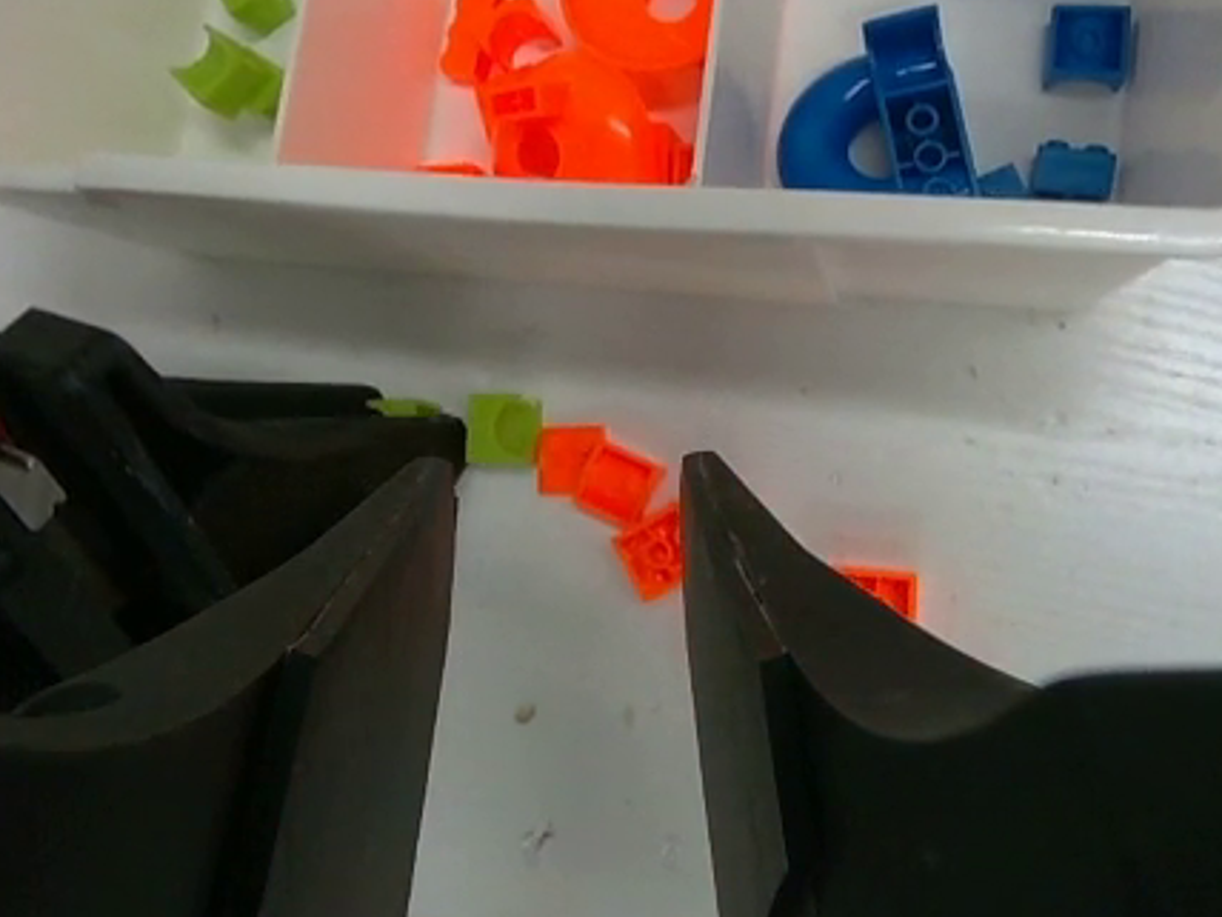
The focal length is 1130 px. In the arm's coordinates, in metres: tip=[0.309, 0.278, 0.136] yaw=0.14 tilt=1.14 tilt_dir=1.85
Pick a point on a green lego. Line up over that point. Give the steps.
Green lego: pixel (501, 424)
Where the gripper would land: (729, 534)
Offset right in the image ~ -0.051 m
Offset up in the image ~ 0.026 m
Image right, in the arm's axes = (cos(yaw), sin(yaw)) = (cos(0.14), sin(0.14)) = (0.990, 0.140)
Image up, in the arm's axes = (-sin(yaw), cos(yaw)) = (-0.140, 0.990)
Move = offset right * image right + offset up * image up = -0.051 * (0.990, 0.140) + 0.026 * (-0.140, 0.990) = (-0.054, 0.019) m
Target = tip + move = (0.309, 0.278) + (-0.054, 0.019) = (0.255, 0.297) m
Length of the move = sqrt((-0.054)**2 + 0.019**2) = 0.057 m
Already lined up (within 0.02 m)? 0.057 >= 0.02, so no
